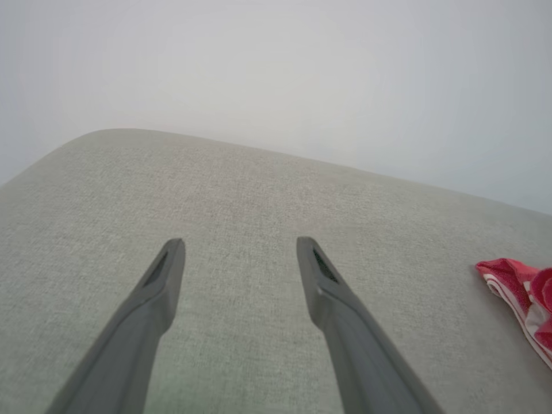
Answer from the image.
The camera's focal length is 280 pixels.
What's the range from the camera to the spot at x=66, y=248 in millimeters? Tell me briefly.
Depth: 209 millimetres.

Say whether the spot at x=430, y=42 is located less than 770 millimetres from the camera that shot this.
yes

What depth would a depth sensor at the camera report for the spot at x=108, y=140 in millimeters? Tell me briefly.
Depth: 376 millimetres.

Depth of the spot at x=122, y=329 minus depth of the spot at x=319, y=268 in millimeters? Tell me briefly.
-27 millimetres.

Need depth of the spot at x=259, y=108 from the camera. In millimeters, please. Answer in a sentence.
It's roughly 522 millimetres from the lens.

